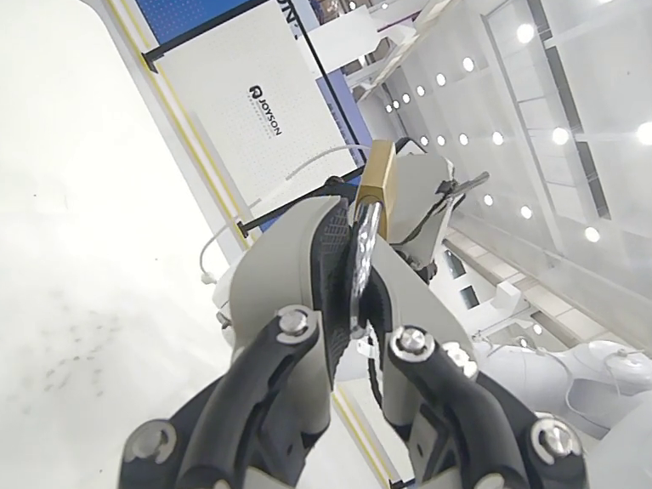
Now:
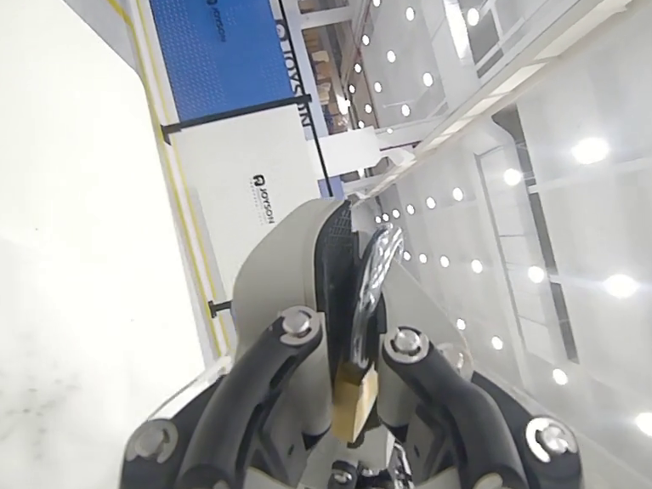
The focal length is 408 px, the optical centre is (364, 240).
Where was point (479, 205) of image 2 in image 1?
[493, 72]
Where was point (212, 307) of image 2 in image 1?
[242, 227]
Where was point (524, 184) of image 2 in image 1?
[539, 38]
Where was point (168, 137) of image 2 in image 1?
[153, 64]
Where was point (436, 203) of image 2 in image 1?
[447, 79]
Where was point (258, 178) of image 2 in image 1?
[255, 89]
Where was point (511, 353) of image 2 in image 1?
[541, 219]
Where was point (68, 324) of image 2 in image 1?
[94, 275]
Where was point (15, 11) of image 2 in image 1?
out of view
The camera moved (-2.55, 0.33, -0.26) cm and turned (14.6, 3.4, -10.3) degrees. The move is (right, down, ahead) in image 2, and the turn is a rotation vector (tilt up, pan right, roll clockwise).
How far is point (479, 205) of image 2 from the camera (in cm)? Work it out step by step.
In image 1: (493, 72)
Lens distortion: small
Corrected for the turn = (493, 72) rotated by (-14.6, -3.4, 10.3) degrees = (477, 207)
Shift in x = 477 - 479 = -2 px, too small to triangulate
Depth by eye ≈ 669.6 cm
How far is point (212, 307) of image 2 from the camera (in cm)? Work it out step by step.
In image 1: (242, 227)
Lens distortion: small
Corrected for the turn = (242, 227) rotated by (-14.6, -3.4, 10.3) degrees = (208, 308)
Shift in x = 208 - 212 = -4 px, too small to triangulate
Depth by eye ≈ 248.6 cm
